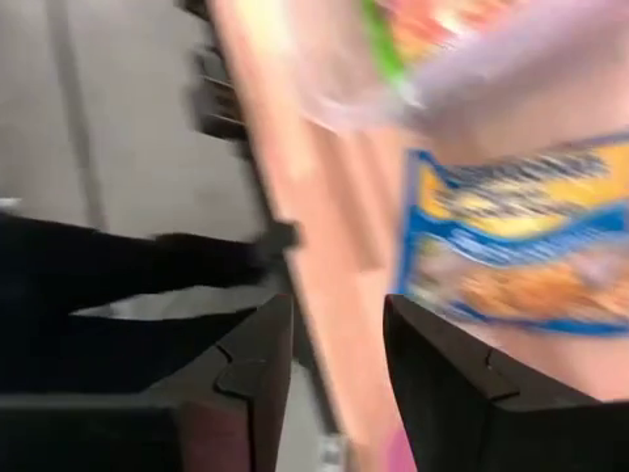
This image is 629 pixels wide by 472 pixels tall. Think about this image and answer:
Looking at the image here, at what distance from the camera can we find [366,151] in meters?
0.359

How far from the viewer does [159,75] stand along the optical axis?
1.786 metres

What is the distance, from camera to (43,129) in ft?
7.529

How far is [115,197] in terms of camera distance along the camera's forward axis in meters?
1.933

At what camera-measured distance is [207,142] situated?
162.5cm

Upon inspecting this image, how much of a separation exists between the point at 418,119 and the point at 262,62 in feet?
0.585

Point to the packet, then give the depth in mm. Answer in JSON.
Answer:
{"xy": [520, 236], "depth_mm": 252}

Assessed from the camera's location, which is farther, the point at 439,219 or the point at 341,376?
the point at 341,376

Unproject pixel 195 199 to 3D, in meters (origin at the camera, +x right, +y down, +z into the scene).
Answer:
(-0.467, -0.141, 1.656)

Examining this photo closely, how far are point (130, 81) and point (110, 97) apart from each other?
157 millimetres

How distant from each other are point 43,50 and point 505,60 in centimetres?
274.6

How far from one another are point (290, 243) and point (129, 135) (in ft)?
5.798

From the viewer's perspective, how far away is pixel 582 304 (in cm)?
25.8

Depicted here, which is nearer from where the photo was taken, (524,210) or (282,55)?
(524,210)

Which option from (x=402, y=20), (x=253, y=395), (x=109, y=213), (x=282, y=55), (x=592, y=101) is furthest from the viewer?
(x=109, y=213)

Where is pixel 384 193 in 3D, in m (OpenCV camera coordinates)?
(0.057, -0.035, 0.350)

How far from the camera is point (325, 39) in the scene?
383 millimetres

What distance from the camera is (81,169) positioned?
208.7cm
